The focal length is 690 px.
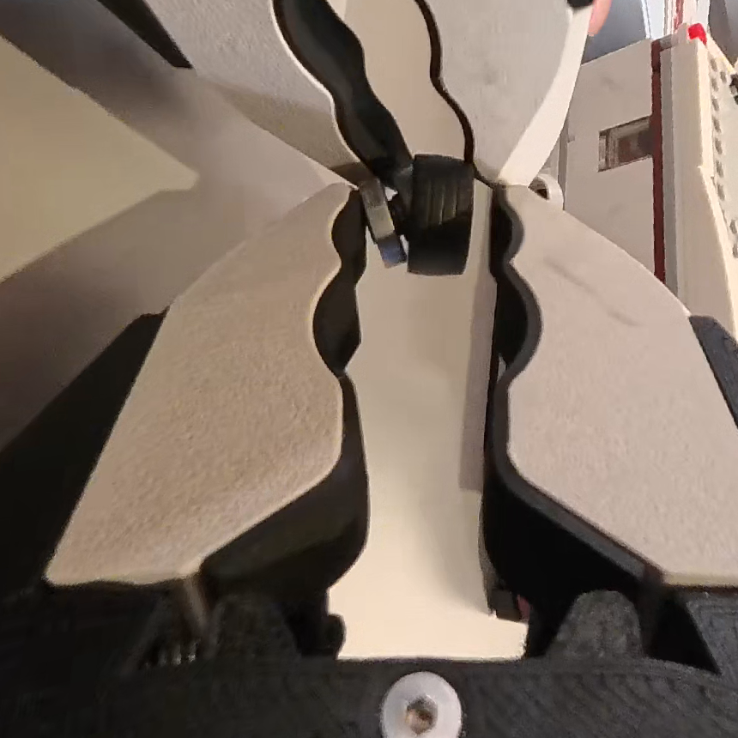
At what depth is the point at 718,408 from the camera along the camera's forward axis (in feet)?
0.257

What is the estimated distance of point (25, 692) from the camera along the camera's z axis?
0.209 ft

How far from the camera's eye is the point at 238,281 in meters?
0.102

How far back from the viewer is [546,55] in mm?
99

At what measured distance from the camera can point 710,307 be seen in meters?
0.178

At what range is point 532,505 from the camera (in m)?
0.072

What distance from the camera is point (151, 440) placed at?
0.081 meters

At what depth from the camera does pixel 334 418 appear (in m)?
0.082

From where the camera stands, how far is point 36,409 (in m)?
0.140
